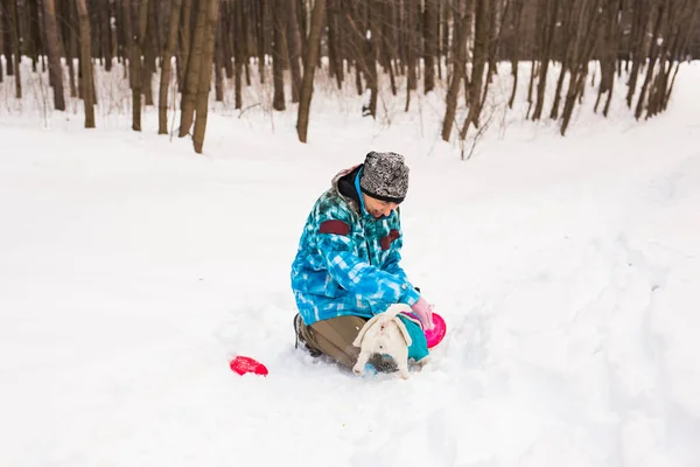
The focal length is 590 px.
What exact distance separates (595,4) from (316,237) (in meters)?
10.7

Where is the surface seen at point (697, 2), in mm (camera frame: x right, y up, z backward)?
(6688, 4440, -11438)

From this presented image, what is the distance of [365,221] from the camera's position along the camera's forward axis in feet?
9.58

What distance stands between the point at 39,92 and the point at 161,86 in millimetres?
9561

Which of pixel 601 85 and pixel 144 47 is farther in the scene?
pixel 601 85

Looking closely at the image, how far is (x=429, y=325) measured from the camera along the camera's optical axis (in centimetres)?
279

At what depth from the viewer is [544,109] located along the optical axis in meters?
14.5

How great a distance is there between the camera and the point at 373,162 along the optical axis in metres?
2.65

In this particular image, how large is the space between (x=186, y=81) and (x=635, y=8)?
36.0ft

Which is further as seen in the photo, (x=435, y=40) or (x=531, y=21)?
(x=531, y=21)

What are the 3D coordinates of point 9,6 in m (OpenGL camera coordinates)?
(-8.24, 5.50, -14.38)

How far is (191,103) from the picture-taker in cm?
801

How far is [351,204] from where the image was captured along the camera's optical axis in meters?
2.80

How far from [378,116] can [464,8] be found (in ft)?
12.0

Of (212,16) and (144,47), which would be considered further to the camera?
(144,47)

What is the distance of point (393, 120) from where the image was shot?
13.1 metres

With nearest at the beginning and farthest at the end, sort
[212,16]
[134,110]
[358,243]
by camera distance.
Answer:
[358,243] < [212,16] < [134,110]

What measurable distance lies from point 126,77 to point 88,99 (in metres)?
9.81

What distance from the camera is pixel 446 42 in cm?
1566

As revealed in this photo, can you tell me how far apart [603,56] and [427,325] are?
13135mm

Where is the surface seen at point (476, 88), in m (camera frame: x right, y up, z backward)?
(2.23, 2.56, -10.45)

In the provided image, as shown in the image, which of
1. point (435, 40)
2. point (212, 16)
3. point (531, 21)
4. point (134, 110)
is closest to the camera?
point (212, 16)

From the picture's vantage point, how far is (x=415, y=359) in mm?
3021
